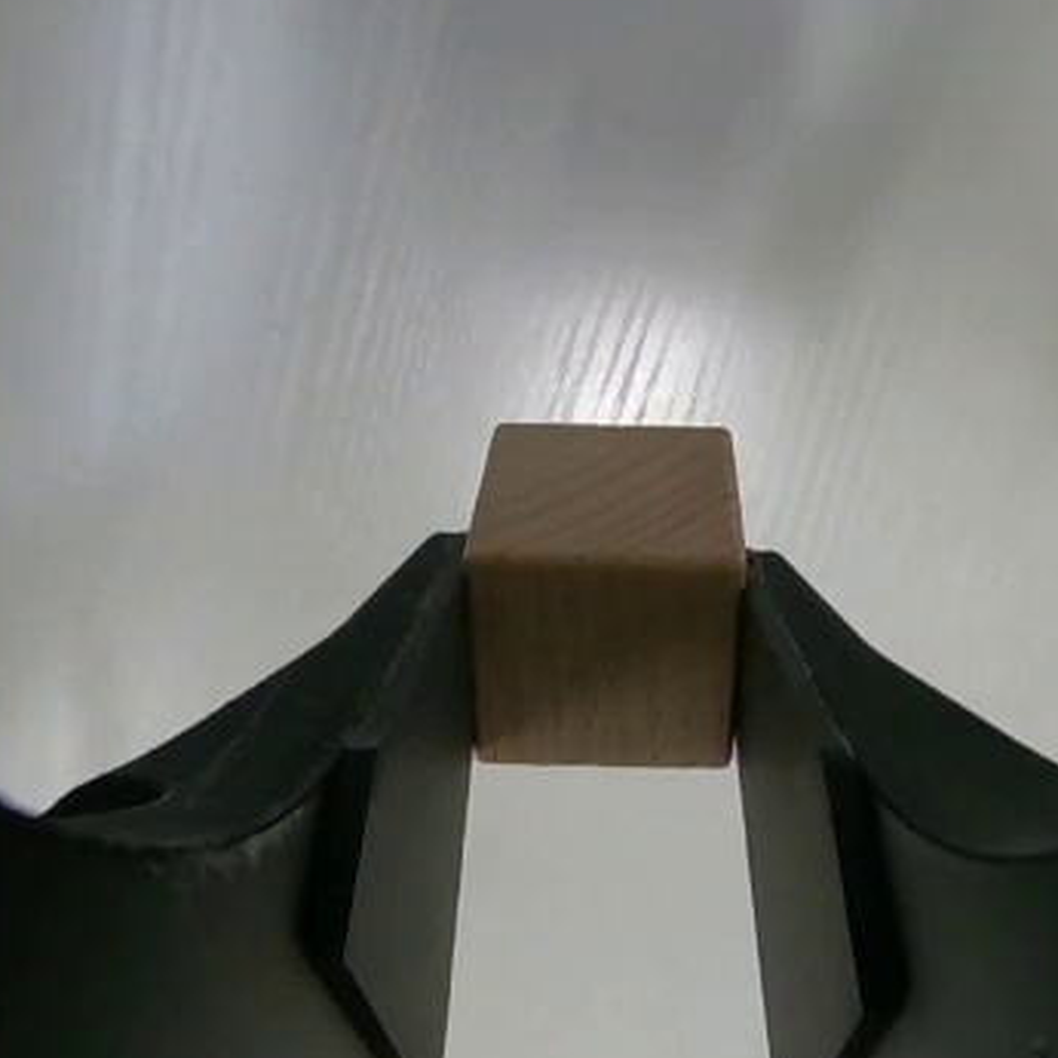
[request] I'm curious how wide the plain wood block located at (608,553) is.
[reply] 2.8 cm
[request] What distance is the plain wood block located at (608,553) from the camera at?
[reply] 12.8 cm
